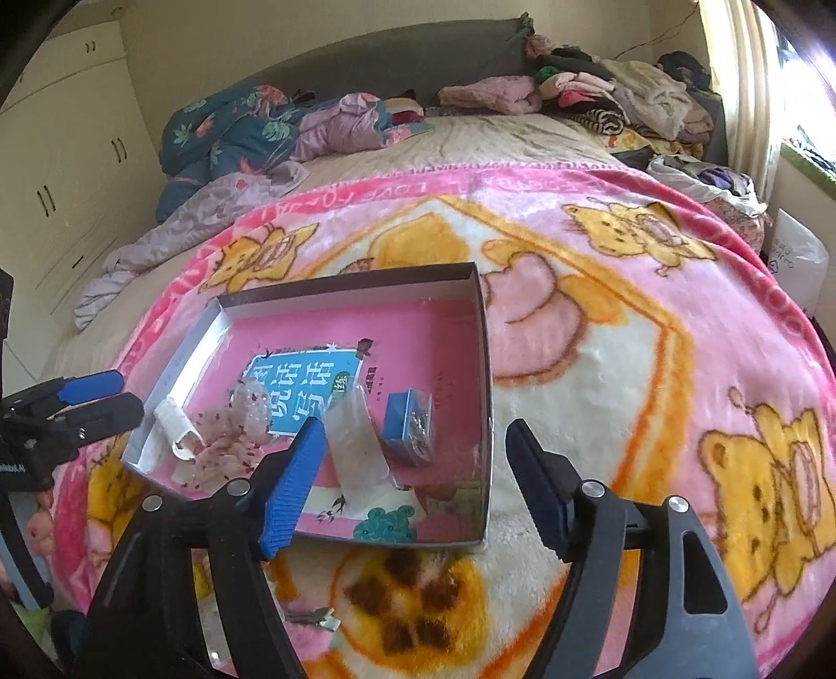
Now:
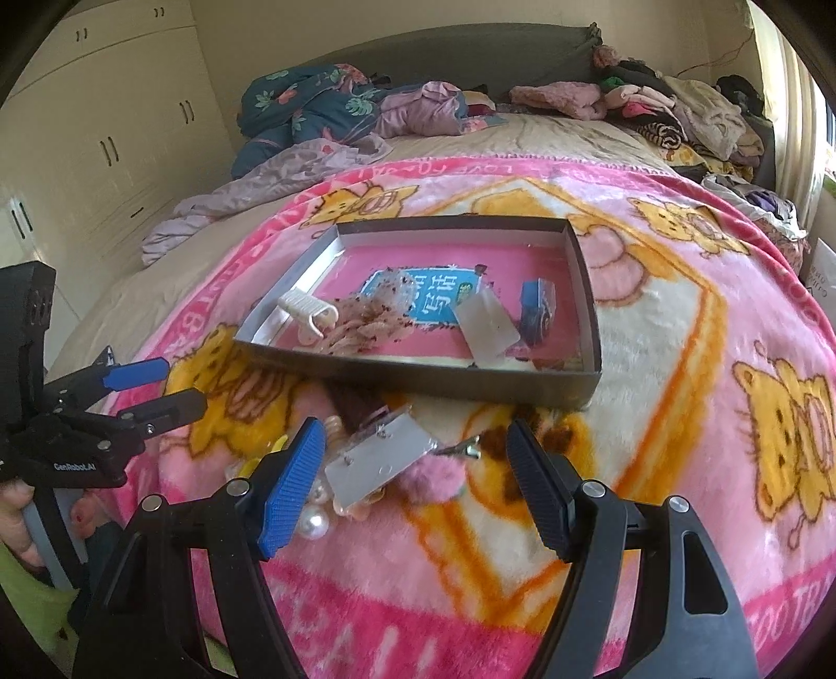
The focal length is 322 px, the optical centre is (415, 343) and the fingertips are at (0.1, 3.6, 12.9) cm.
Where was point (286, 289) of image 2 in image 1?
[163, 394]
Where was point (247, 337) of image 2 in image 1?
[133, 455]
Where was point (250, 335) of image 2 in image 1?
[138, 450]
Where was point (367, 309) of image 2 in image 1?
[227, 428]
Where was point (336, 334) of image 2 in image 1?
[204, 457]
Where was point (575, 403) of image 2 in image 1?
[464, 547]
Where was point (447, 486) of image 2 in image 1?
[308, 651]
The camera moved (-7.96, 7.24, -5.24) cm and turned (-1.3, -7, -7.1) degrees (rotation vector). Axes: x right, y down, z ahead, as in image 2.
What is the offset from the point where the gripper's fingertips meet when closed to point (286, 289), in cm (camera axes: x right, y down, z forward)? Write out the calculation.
In image 1: (163, 394)
Lens distortion: too large to triangulate
Depth ≈ 33.2 cm
Right of the camera ≈ -14.3 cm
Down from the camera ≈ -6.0 cm
From the fingertips = (right, down, depth) - fingertips = (-14.3, -6.0, 33.2) - (0.1, 3.6, 12.9) = (-14.4, -9.6, 20.3) cm
Between the fingers? no
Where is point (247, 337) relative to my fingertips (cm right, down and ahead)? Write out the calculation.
In image 1: (133, 455)
Lens distortion: too large to triangulate
Depth ≈ 28.1 cm
Right of the camera ≈ -16.2 cm
Down from the camera ≈ -0.6 cm
From the fingertips = (right, down, depth) - fingertips = (-16.2, -0.6, 28.1) - (0.1, 3.6, 12.9) = (-16.3, -4.2, 15.2) cm
Between the fingers? no
